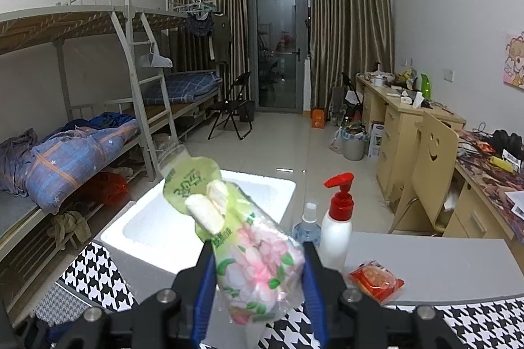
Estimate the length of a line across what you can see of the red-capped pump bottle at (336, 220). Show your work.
Physical size ≈ 3.3 cm
Opposite edges: (322, 219), (351, 222)
Apparent size = √((351 - 322)² + (222 - 219)²) = 29 px
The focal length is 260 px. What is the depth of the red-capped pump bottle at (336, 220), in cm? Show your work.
Depth = focal length × physical size / apparent size = 260 × 3.3 / 29 = 29.6 cm
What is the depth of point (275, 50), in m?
3.45
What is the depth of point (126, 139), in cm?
166.9
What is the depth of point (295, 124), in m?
3.41
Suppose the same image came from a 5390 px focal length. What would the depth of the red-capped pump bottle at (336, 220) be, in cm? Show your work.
Depth = focal length × physical size / apparent size = 5390 × 3.3 / 29 = 613.3 cm
